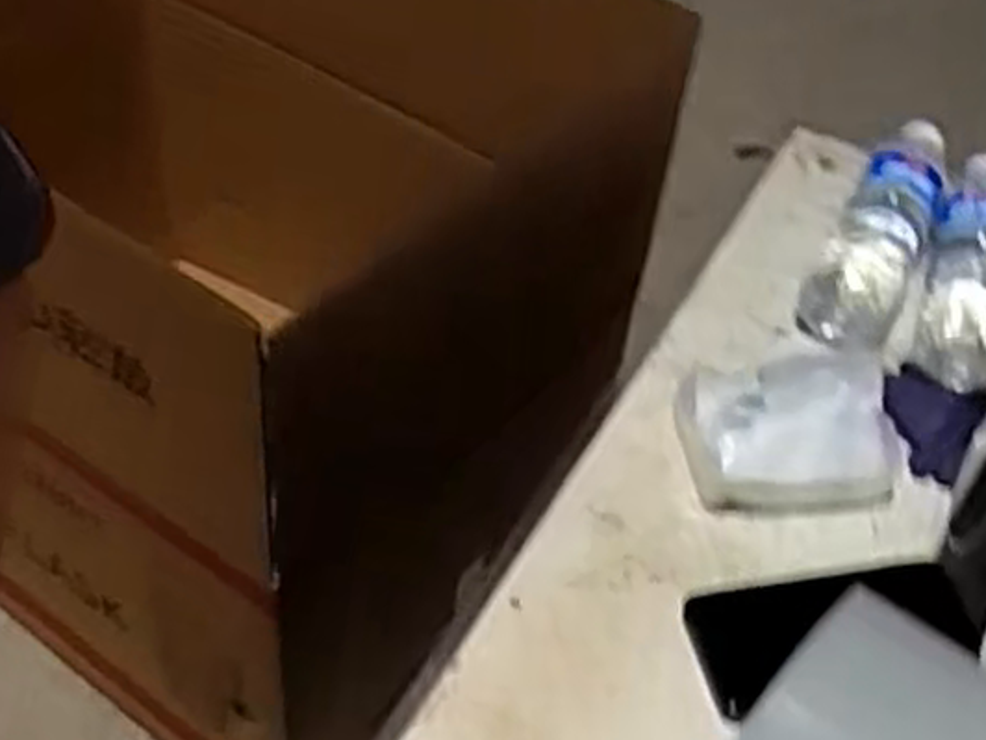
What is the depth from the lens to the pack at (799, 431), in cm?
83.7
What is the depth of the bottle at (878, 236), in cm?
98.5
